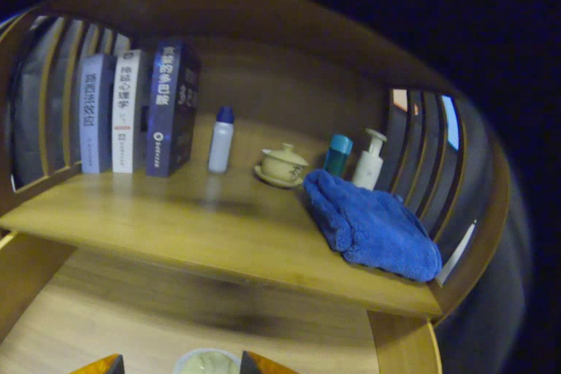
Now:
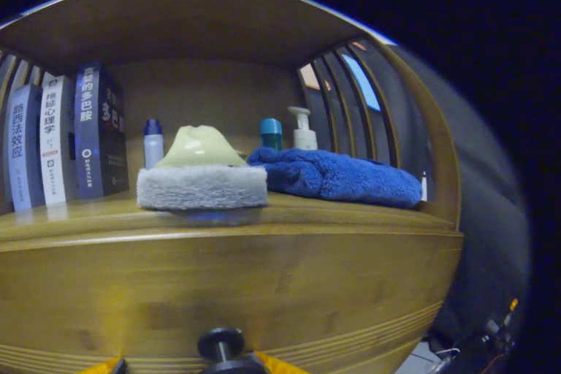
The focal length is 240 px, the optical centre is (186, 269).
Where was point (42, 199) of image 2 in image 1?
[109, 168]
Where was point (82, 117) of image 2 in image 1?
[158, 100]
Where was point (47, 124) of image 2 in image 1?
[121, 99]
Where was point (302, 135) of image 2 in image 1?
[368, 159]
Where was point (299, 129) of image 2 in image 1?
[369, 153]
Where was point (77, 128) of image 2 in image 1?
[152, 109]
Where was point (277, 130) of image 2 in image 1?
[346, 150]
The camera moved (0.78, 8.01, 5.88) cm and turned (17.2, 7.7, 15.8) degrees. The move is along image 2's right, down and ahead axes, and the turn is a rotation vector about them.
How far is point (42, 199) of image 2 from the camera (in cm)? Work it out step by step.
Same point in image 1: (109, 168)
Lens distortion: too large to triangulate
Estimated depth ≈ 29.0 cm
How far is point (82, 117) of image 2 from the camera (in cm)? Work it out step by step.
Same point in image 1: (158, 100)
Lens distortion: too large to triangulate
Estimated depth ≈ 23.8 cm
